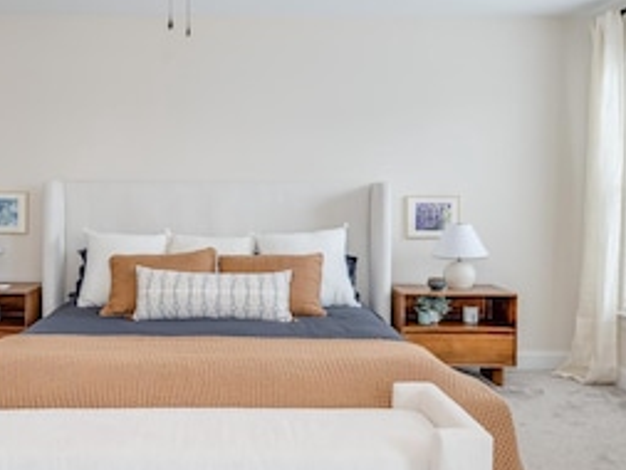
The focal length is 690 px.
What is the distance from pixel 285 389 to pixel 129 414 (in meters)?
0.57

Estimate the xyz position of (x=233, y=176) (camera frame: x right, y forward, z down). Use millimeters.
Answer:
(-565, 4673, -402)

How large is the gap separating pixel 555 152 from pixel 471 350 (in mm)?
1533

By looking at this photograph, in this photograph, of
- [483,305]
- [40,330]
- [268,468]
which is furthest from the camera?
[483,305]

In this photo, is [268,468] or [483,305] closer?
[268,468]

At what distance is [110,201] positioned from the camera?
14.7ft

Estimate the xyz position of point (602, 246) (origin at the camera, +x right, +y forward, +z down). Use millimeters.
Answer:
(1738, 4554, 60)

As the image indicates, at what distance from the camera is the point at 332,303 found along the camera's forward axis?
4.09 metres

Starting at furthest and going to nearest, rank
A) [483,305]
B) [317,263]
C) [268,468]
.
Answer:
[483,305] → [317,263] → [268,468]

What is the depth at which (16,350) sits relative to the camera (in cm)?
263

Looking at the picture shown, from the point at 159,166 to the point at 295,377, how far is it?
248 centimetres

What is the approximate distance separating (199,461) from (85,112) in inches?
126

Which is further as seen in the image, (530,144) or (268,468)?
(530,144)

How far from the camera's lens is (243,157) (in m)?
4.68

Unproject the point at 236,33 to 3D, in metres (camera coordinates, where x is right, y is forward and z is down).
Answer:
(-0.54, 4.61, -1.37)

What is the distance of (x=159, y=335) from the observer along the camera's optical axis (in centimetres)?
308

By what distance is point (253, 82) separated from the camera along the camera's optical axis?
4654mm

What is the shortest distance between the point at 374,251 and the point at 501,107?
1345mm

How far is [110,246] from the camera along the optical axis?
4.00 m

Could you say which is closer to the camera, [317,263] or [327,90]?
[317,263]

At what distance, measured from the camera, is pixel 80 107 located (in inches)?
177

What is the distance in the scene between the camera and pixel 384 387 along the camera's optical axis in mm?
2586

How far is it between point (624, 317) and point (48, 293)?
11.8ft
